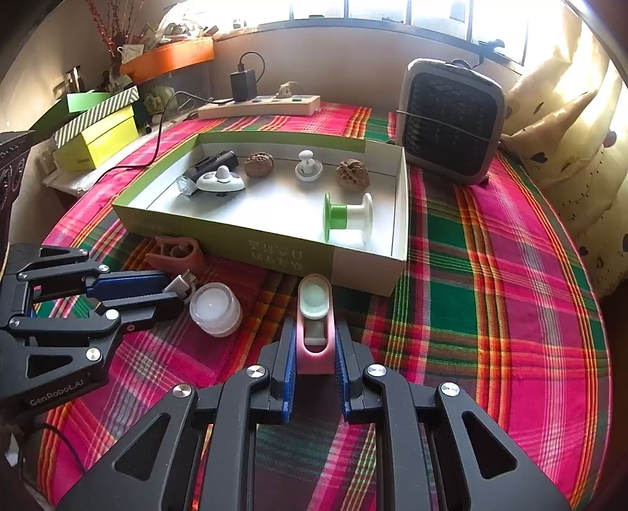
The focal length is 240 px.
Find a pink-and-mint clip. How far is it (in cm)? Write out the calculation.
Location: (314, 307)
Endpoints: (296, 324), (334, 324)
Apparent size = 334 - 296 = 38 px
True size ≈ 1.8 cm
Distance = focal length · true size / apparent size = 240 · 1.8 / 38 = 11.4 cm
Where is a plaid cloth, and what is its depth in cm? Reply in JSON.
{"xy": [491, 307], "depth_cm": 13.4}
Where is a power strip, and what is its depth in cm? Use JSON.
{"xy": [302, 103], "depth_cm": 36.0}
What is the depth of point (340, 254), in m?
0.124
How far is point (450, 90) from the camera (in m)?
0.163
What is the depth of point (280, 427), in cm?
9.8
